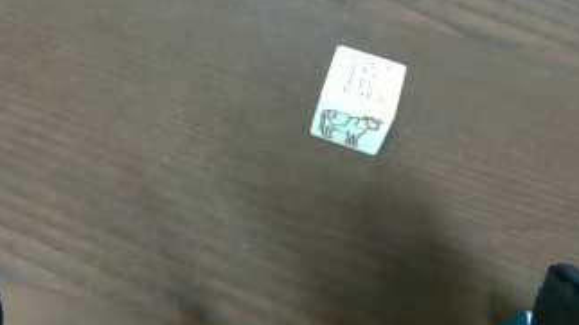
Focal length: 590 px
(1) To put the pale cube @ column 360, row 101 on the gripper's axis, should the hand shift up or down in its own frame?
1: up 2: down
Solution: 2
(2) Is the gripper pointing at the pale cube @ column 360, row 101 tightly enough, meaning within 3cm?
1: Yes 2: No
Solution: 2
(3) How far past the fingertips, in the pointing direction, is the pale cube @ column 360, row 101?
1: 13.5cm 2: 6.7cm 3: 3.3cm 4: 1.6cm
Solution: 1
